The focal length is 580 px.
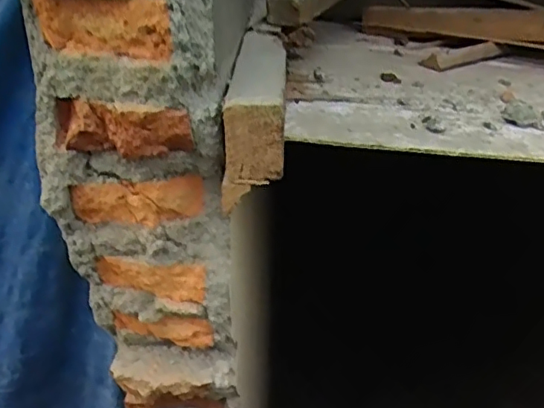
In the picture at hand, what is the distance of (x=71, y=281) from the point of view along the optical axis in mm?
995

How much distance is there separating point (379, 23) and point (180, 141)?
0.529m

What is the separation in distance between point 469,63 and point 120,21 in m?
0.522

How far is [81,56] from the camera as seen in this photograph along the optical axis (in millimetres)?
402

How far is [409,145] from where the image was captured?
0.497 meters

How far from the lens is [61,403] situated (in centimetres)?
117.4

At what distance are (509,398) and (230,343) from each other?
1.116 meters

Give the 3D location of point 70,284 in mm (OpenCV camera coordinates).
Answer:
(-345, 137, 995)

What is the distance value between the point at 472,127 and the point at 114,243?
1.110 feet

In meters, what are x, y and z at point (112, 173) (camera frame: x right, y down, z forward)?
(-0.122, -0.023, 0.445)

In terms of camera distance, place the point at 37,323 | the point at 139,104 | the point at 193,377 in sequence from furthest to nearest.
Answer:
the point at 37,323 > the point at 193,377 > the point at 139,104

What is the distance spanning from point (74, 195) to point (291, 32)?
0.947ft

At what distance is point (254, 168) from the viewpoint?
1.355ft

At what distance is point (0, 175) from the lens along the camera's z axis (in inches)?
35.29

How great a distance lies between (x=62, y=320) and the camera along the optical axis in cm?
103.7

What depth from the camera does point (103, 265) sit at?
502 millimetres

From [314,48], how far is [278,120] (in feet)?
1.244

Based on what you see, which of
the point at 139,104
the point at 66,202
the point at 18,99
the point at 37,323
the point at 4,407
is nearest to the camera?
the point at 139,104

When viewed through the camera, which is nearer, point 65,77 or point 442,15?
point 65,77

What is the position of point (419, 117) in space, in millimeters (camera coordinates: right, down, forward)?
(141, -83, 555)

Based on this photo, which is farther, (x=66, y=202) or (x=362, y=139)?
(x=362, y=139)

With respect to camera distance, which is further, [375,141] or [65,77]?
[375,141]

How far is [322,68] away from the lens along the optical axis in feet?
2.217
